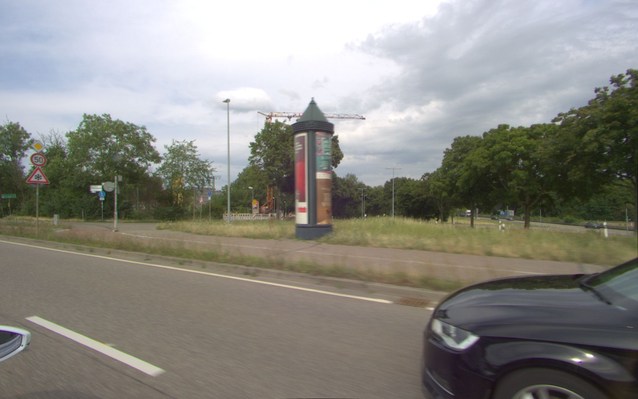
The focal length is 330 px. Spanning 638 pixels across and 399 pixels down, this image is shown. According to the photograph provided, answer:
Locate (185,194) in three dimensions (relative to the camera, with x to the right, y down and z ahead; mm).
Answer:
(-14719, -1232, 35883)

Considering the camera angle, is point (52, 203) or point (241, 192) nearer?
point (52, 203)

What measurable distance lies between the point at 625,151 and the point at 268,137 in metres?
32.1

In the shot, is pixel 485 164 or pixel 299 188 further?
pixel 485 164

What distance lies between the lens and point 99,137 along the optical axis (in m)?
31.2

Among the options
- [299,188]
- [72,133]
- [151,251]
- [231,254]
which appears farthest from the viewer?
[72,133]

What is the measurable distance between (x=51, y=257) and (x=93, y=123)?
2739 cm

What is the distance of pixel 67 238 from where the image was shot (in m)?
13.1

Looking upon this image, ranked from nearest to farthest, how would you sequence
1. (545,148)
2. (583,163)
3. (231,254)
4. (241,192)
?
(231,254), (583,163), (545,148), (241,192)

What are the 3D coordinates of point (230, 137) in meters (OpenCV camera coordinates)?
(-6.11, -4.52, 22.46)

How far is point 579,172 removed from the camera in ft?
84.9

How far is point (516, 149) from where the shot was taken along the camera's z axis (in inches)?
1365

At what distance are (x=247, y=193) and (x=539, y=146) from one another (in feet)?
184

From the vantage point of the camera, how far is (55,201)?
3307cm

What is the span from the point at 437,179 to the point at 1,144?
54.8 m

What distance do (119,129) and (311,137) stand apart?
28459 mm

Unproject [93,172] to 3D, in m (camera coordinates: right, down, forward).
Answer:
(-23.19, -3.28, 33.53)

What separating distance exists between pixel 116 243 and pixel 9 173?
39.7 meters

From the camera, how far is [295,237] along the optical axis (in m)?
12.9

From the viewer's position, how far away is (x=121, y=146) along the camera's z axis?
105ft

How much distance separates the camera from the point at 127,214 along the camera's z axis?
35402 mm

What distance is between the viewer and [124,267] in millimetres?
8036

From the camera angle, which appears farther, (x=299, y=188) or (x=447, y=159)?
(x=447, y=159)
